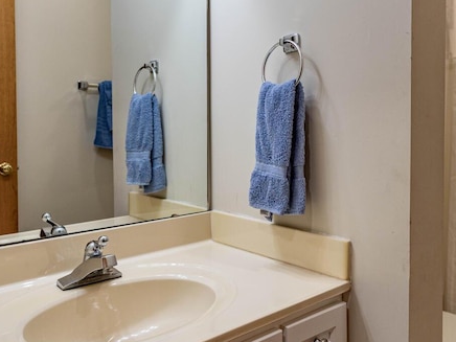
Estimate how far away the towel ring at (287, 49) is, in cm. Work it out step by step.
Edge pixels: (297, 33), (297, 83)
Actual size ≈ 14.1 cm
Size in pixels = 83 − 33 = 50 px
Focal length ≈ 460 px
Depth = focal length × actual size ÷ size in pixels = 460 × 14.1 ÷ 50 = 129.7 cm
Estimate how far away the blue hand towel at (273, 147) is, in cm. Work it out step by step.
Edge pixels: (277, 83), (277, 216)
Actual size ≈ 35.4 cm
Size in pixels = 216 − 83 = 133 px
Depth = focal length × actual size ÷ size in pixels = 460 × 35.4 ÷ 133 = 122.4 cm
